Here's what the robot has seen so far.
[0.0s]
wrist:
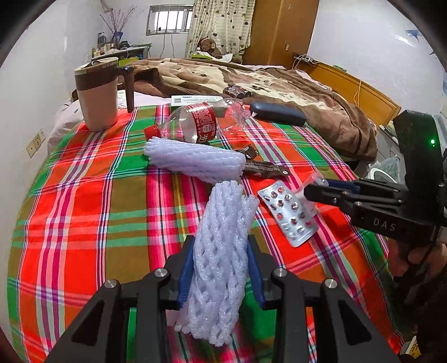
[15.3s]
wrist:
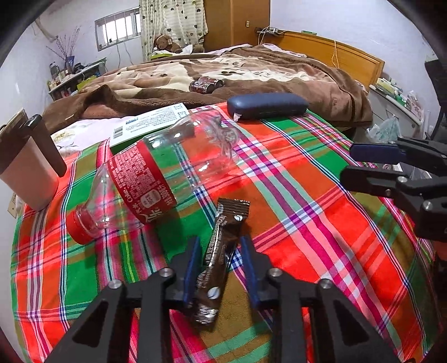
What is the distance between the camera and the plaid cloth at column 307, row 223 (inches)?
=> 5.0 inches
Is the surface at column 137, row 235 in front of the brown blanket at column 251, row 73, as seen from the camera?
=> Yes
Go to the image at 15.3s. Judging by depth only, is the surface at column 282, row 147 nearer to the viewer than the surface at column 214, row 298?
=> No
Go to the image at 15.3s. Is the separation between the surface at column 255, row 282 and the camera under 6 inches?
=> Yes
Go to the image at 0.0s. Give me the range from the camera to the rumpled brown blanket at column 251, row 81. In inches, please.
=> 37.4 inches
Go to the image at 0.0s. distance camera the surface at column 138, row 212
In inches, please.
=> 6.0 inches
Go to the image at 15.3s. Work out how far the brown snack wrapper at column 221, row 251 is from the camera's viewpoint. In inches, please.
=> 4.1 inches
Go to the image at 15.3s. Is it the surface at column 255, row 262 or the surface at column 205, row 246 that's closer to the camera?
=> The surface at column 255, row 262
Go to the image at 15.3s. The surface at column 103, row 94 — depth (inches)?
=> 17.0 inches
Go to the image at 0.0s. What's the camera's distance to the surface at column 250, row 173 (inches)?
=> 8.0 inches
